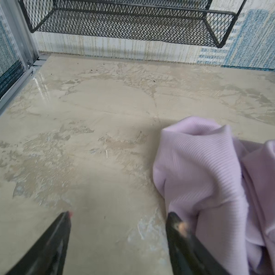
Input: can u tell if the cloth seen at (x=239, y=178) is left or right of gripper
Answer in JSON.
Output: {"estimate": "right"}
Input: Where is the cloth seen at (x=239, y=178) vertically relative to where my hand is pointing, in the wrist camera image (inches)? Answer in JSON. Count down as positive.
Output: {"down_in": -0.5}
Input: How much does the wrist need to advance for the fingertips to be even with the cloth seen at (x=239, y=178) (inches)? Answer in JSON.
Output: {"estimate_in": 0.8}
